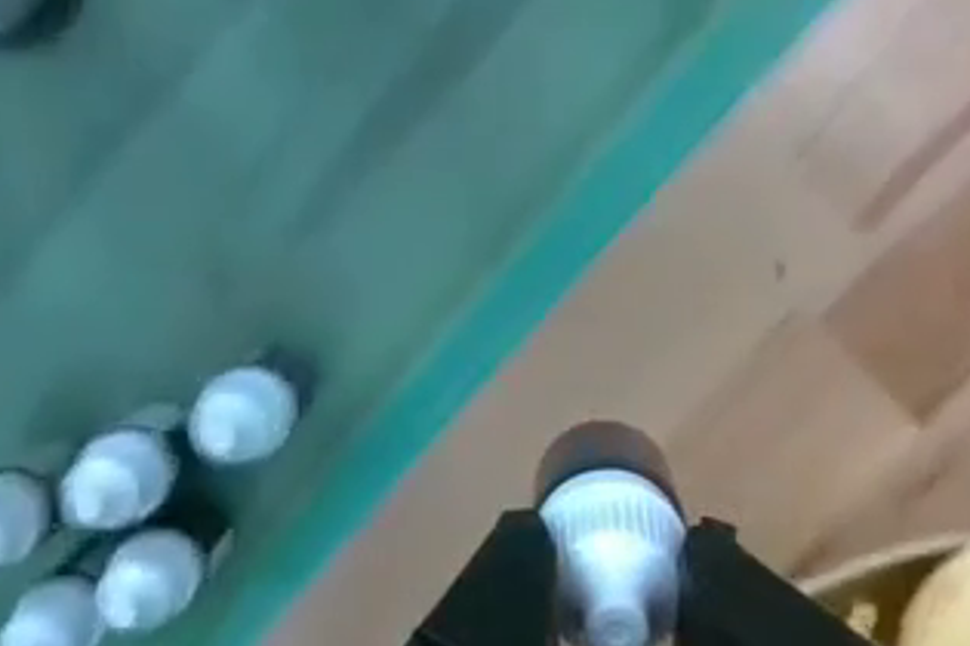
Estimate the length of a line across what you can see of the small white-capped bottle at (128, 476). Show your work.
True size: about 1.8 cm
Edge pixels: (104, 435), (151, 514)
Apparent size = sqrt((151 - 104)^2 + (514 - 435)^2) = 92 px
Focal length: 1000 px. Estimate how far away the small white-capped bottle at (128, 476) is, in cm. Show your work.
Depth = focal length * true size / apparent size = 1000 * 1.8 / 92 = 19.6 cm
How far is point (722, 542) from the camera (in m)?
0.099
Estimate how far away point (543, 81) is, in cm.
21.7
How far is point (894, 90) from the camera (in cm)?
22.2
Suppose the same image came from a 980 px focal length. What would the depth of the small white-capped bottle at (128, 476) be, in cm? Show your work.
Depth = focal length * true size / apparent size = 980 * 1.8 / 92 = 19.2 cm
